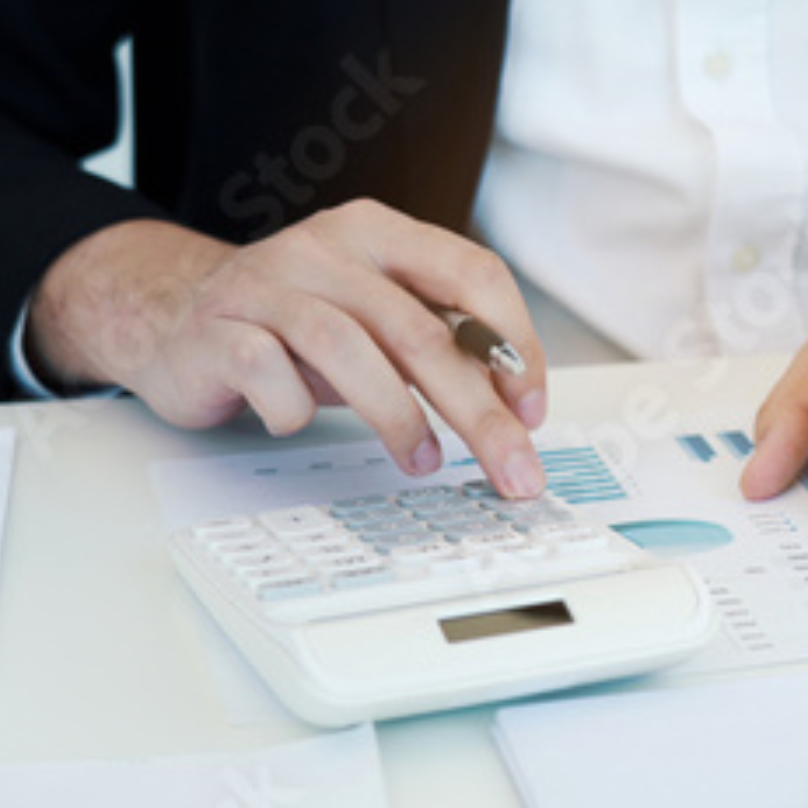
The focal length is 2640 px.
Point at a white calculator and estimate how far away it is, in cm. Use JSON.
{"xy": [438, 599], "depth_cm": 74.3}
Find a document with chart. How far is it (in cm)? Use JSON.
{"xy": [781, 543], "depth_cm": 83.8}
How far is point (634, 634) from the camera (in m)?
0.732
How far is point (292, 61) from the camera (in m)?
1.148
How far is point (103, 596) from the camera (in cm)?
79.8
